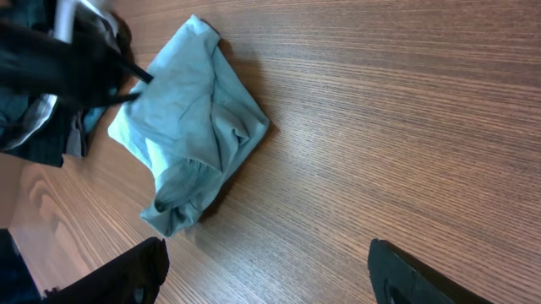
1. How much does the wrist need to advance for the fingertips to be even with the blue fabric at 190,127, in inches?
7.9 inches
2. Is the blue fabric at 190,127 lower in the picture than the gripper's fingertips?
no
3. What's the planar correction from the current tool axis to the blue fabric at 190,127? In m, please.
left by 0.083 metres, then down by 0.027 metres
